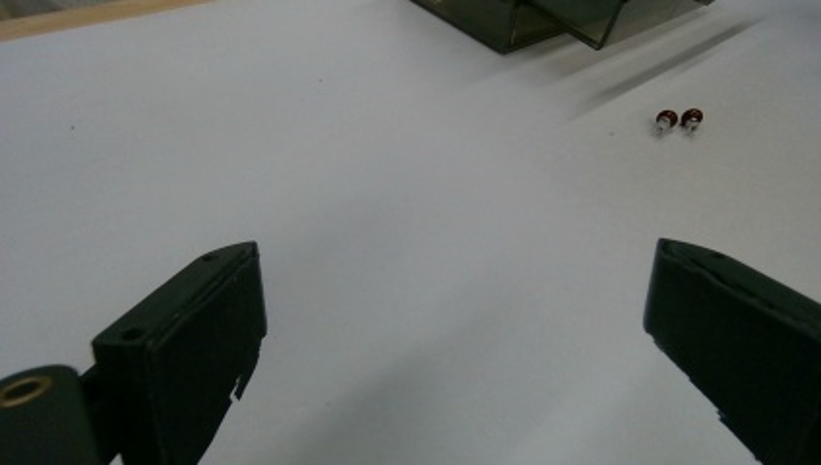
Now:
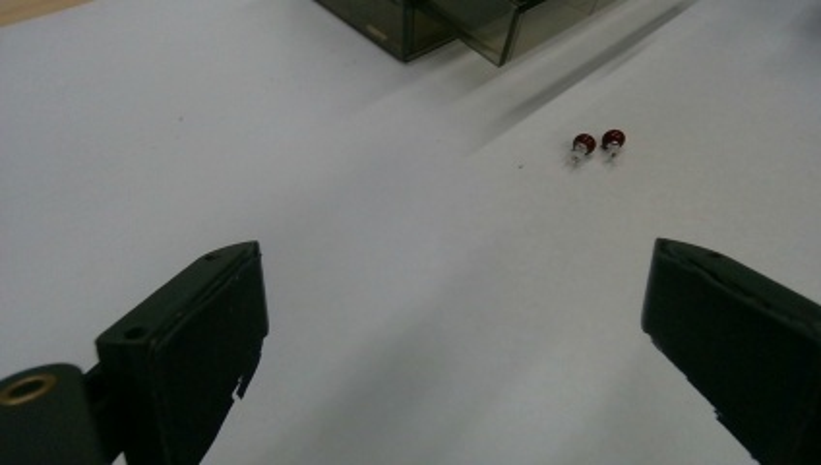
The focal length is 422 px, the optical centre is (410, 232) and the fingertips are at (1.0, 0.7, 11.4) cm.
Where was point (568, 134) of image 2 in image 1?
[652, 112]
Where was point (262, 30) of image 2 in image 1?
[375, 24]
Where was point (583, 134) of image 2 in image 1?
[667, 110]
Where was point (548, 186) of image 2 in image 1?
[637, 149]
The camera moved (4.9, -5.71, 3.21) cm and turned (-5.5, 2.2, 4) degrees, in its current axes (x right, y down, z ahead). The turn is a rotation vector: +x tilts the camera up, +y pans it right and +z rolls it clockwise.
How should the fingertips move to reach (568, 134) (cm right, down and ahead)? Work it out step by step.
In image 1: (652, 112)
Lens distortion: small
Without the rotation = (652, 112) rotated by (5.5, -2.2, -4) degrees = (628, 53)
Shift in y = 53 − 134 = -81 px
Pixels from centre = 53 − 232 = -179 px
Depth = (focal length × move down − pixels from centre × move ahead) / shift = (422 × (-5.71) − (-179) × 3.21) / (-81) = (-2409.62 − (-574.59)) / (-81) = -1835.03 / (-81) = 22.7 cm
Right of the camera = (x − centre x) × depth / focal length = (568 − 410) × 22.7 / 422 = 8.5 cm
Down from the camera = (y − centre y) × depth / focal length = (134 − 232) × 22.7 / 422 = -5.3 cm
From the fingertips = (right, down, depth) − fingertips = (8.5, -5.3, 22.7) − (1.0, 0.7, 11.4) = (7.5, -6.0, 11.3) cm
Is that point where the fingertips would close? no
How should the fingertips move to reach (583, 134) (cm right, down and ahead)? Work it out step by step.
In image 1: (667, 110)
Lens distortion: small
Without the rotation = (667, 110) rotated by (5.5, -2.2, -4) degrees = (643, 50)
Shift in y = 50 − 134 = -84 px
Pixels from centre = 50 − 232 = -182 px
Depth = (focal length × move down − pixels from centre × move ahead) / shift = (422 × (-5.71) − (-182) × 3.21) / (-84) = (-2409.62 − (-584.22)) / (-84) = -1825.4 / (-84) = 21.7 cm
Right of the camera = (x − centre x) × depth / focal length = (583 − 410) × 21.7 / 422 = 8.9 cm
Down from the camera = (y − centre y) × depth / focal length = (134 − 232) × 21.7 / 422 = -5.0 cm
From the fingertips = (right, down, depth) − fingertips = (8.9, -5.0, 21.7) − (1.0, 0.7, 11.4) = (7.9, -5.7, 10.3) cm
Is that point where the fingertips would close? no
